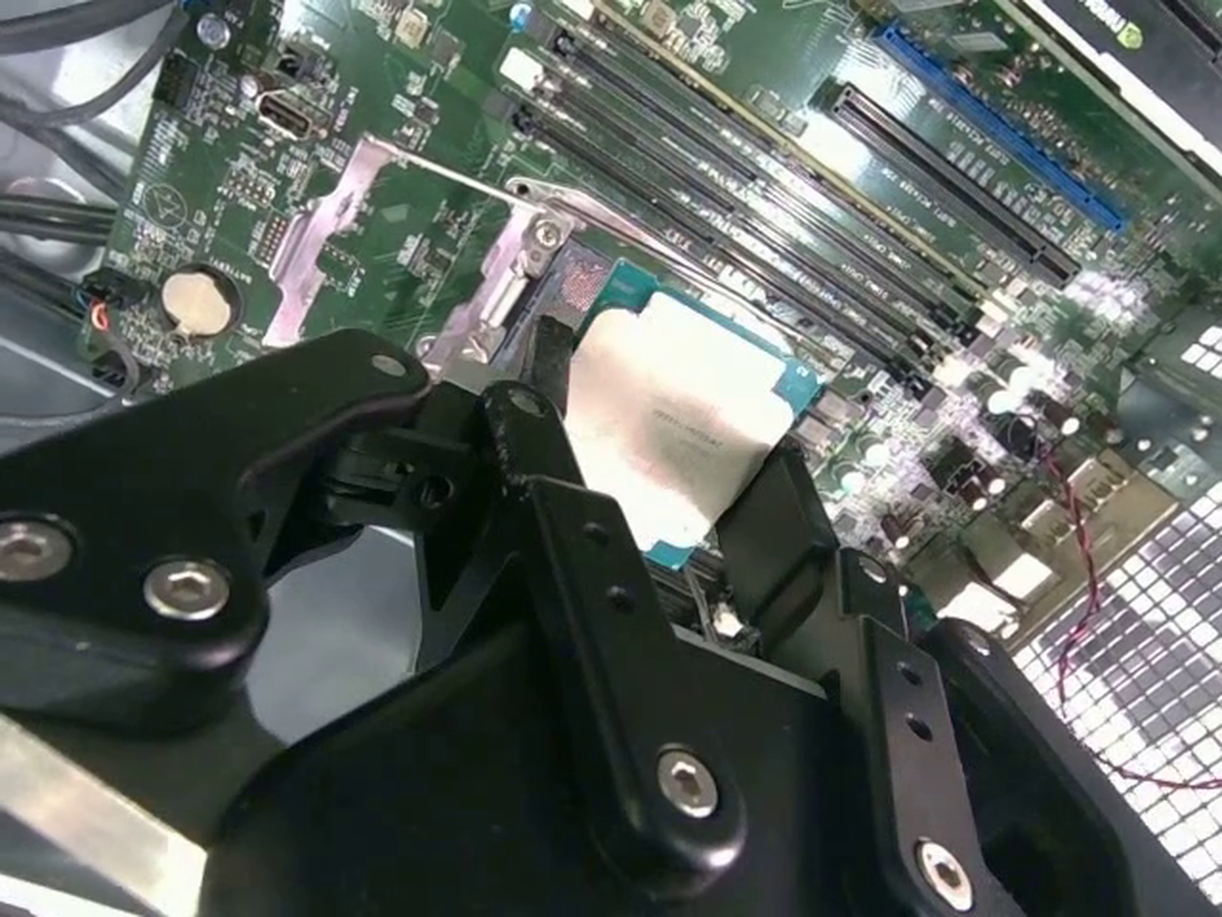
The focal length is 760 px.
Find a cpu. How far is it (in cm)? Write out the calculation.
Pixel: (669, 440)
Edges: (572, 358), (753, 476)
Apparent size = sqrt((753 - 572)^2 + (476 - 358)^2) = 216 px
Physical size ≈ 4.2 cm
Distance = focal length * physical size / apparent size = 760 * 4.2 / 216 = 14.8 cm
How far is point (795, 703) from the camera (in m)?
0.089
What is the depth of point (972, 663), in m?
0.108
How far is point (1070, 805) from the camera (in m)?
0.090
